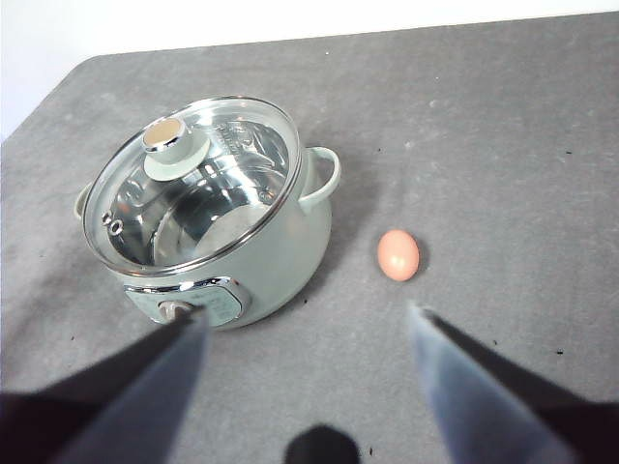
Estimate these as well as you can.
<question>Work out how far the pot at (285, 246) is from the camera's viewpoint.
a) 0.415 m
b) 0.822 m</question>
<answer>a</answer>
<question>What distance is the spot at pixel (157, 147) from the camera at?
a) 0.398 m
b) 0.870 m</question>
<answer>a</answer>
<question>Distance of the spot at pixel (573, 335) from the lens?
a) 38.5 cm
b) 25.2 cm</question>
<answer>a</answer>
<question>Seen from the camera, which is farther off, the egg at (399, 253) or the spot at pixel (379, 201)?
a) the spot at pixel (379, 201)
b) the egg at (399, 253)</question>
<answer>a</answer>
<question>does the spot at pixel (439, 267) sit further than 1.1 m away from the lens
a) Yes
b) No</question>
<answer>b</answer>
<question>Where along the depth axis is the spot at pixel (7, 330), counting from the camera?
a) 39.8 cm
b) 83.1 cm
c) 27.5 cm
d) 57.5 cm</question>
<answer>d</answer>
